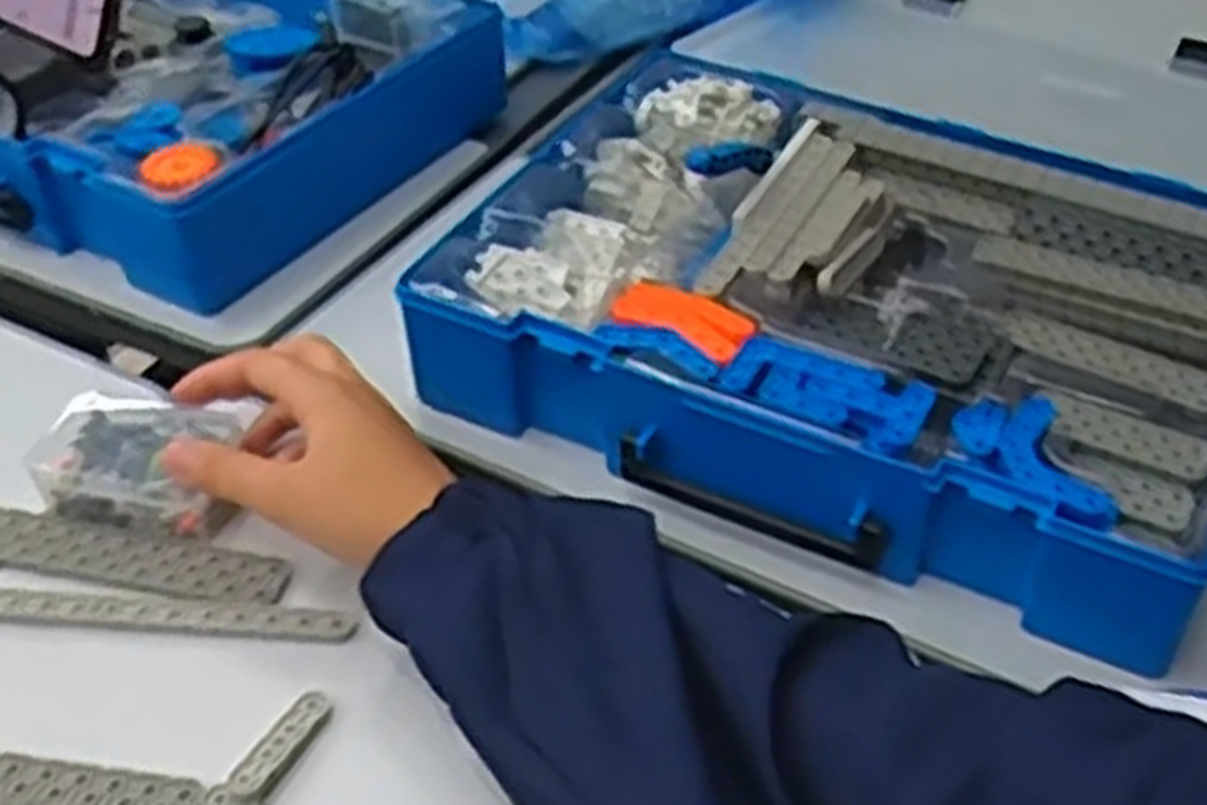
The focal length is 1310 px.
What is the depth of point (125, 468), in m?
0.54
